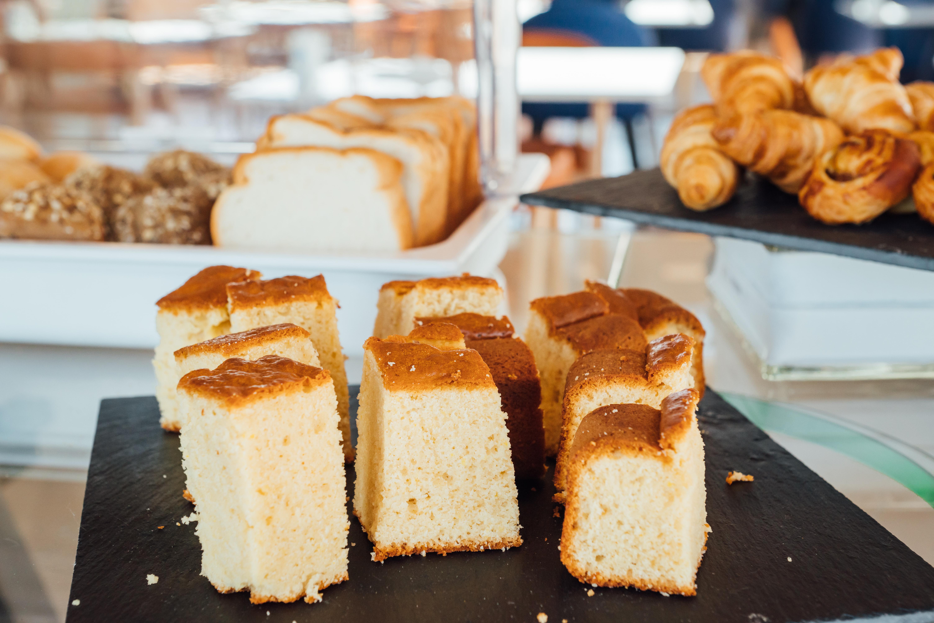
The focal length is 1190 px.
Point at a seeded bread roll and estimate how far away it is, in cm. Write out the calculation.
Pixel: (165, 217)
Opposite edges: (112, 222), (210, 213)
Size in pixels = sqrt((210 - 112)^2 + (222 - 213)^2) = 98 px
Physical size ≈ 5.8 cm
Distance = focal length * physical size / size in pixels = 1190 * 5.8 / 98 = 70.4 cm
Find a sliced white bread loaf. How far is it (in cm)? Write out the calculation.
Pixel: (314, 201)
Opposite edges: (215, 203), (403, 201)
Size in pixels = sqrt((403 - 215)^2 + (203 - 201)^2) = 188 px
Physical size ≈ 11.1 cm
Distance = focal length * physical size / size in pixels = 1190 * 11.1 / 188 = 70.3 cm
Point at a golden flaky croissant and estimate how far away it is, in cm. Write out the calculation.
Pixel: (778, 144)
Opposite edges: (714, 138), (839, 144)
Size in pixels = sqrt((839 - 714)^2 + (144 - 138)^2) = 125 px
Physical size ≈ 7.1 cm
Distance = focal length * physical size / size in pixels = 1190 * 7.1 / 125 = 67.6 cm
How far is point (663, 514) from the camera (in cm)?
47.9
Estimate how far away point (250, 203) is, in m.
0.696
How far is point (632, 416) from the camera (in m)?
0.491
